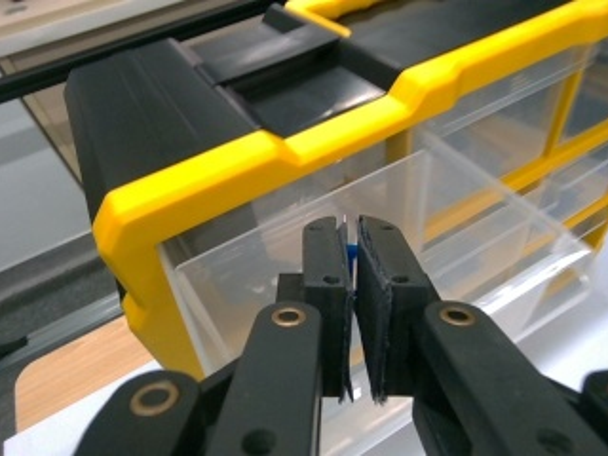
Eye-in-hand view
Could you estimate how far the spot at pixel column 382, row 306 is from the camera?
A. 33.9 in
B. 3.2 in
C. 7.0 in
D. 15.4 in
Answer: B
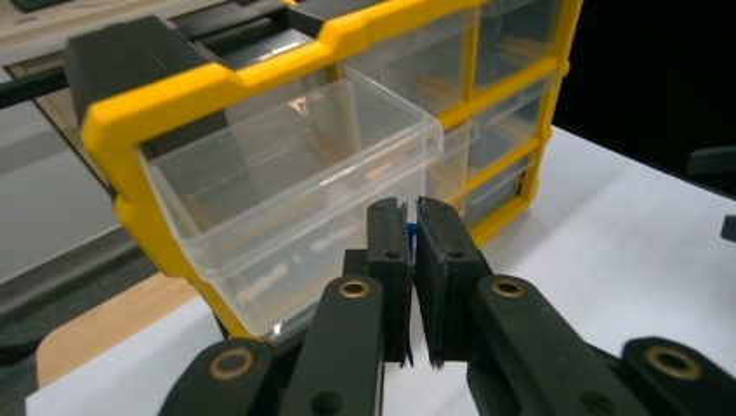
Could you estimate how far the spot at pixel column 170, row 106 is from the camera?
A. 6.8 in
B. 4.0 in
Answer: A
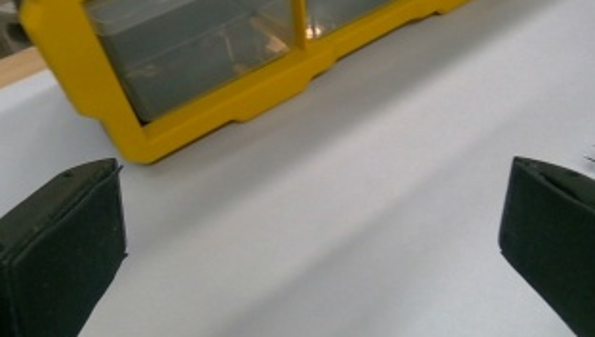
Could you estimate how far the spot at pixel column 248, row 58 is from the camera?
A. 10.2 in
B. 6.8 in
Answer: A
